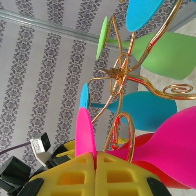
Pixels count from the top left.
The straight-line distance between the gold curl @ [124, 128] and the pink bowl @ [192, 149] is 31 inches.
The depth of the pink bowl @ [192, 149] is 5 inches.
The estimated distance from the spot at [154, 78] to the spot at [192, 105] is 10 inches.
